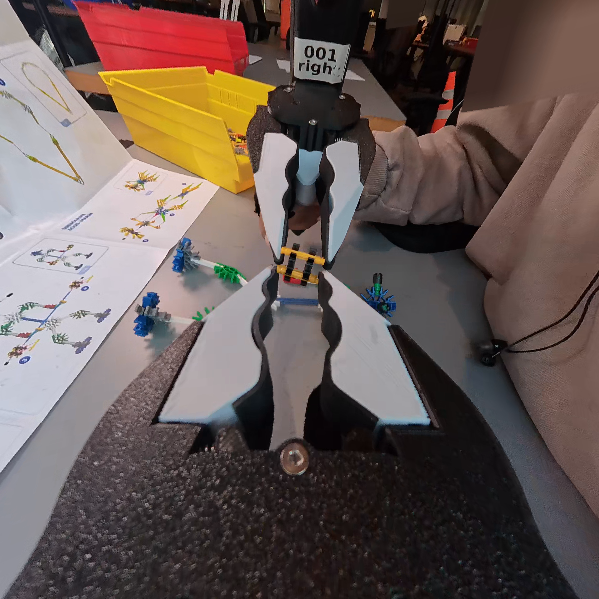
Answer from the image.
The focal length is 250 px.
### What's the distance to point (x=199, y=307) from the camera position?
about 24.7 centimeters

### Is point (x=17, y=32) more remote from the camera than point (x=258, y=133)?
yep

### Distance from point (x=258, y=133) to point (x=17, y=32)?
about 35.3 centimeters

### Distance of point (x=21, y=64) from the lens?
about 28.4 centimeters

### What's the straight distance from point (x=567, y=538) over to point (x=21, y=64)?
about 64.9 centimeters

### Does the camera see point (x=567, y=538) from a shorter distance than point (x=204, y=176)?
yep

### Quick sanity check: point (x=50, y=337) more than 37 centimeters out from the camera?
nope

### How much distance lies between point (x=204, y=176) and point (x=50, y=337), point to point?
about 31.1 centimeters

